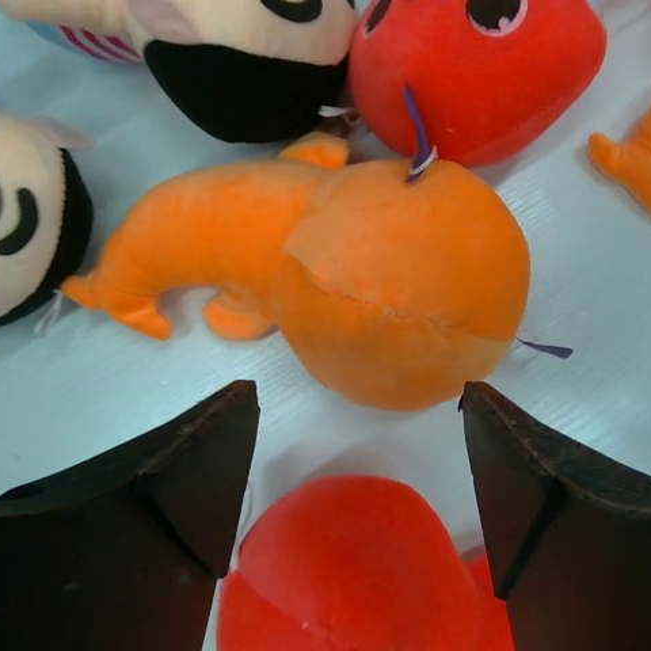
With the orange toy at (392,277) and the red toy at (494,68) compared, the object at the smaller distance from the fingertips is the orange toy.
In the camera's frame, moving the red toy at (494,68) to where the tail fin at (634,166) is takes 9.4 cm right, 1.4 cm down and 7.9 cm forward.
